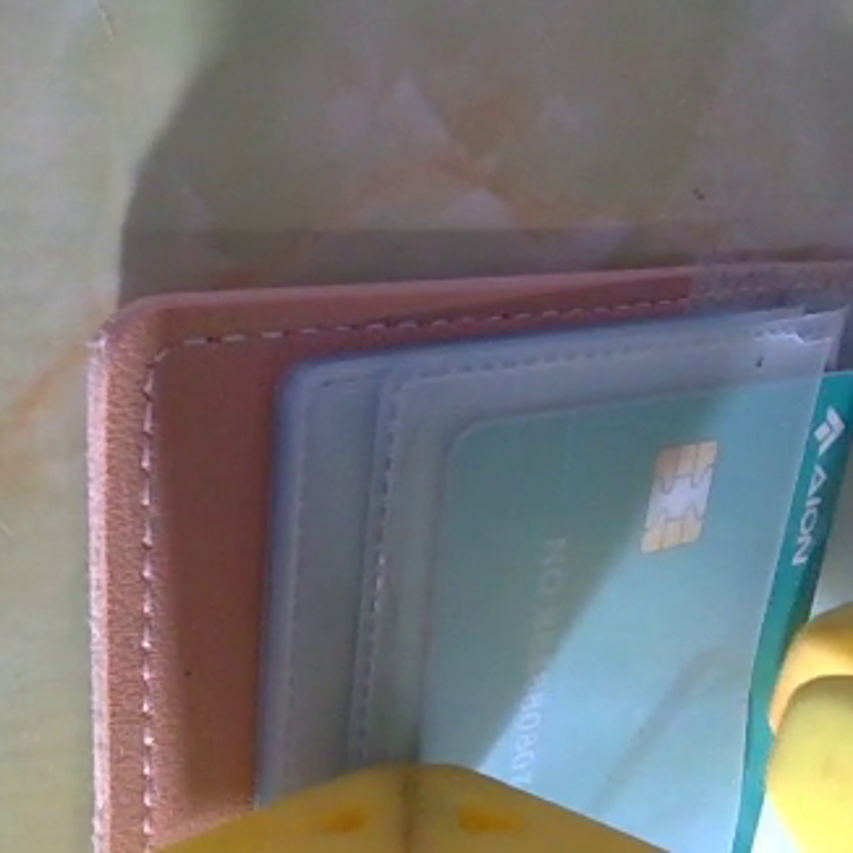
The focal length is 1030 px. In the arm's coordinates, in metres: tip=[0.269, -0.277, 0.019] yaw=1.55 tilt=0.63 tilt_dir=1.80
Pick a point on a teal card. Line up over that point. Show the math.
Teal card: pixel (608, 592)
Going straight down, the gripper lands at: (409, 754)
Error right in the picture ≈ 0.021 m
Error up in the picture ≈ 0.011 m
Picture right, in the arm's axes = (cos(yaw), sin(yaw)) = (cos(1.55), sin(1.55)) = (0.021, 1.000)
Picture up, in the arm's axes = (-sin(yaw), cos(yaw)) = (-1.000, 0.021)
Move = error right × picture right + error up × picture up = 0.021 × (0.021, 1.000) + 0.011 × (-1.000, 0.021) = (-0.011, 0.021) m
New position = tip + move = (0.269, -0.277) + (-0.011, 0.021) = (0.258, -0.256) m
Length of the move = √((-0.011)² + 0.021²) = 0.024 m
Lined up to begin with (within 0.02 m)? 0.024 ≥ 0.02, so no
